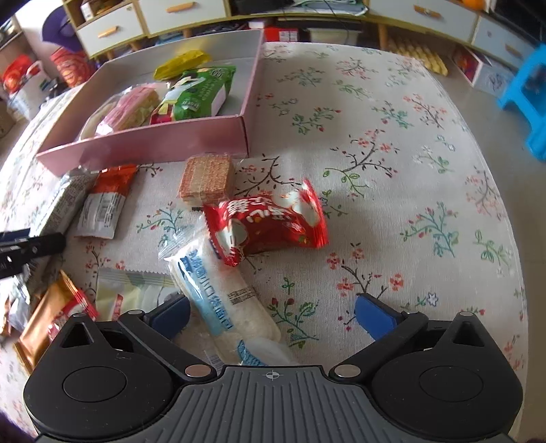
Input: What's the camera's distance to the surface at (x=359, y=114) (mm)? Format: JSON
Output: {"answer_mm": 219}
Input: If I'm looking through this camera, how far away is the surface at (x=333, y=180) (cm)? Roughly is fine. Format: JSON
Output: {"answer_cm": 19}
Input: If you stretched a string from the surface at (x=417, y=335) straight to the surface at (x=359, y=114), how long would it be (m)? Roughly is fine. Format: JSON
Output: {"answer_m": 0.21}
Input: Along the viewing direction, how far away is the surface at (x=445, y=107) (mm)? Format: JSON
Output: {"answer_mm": 222}
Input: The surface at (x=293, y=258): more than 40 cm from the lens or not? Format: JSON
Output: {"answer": false}
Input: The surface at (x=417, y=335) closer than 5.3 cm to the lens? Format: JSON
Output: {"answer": false}
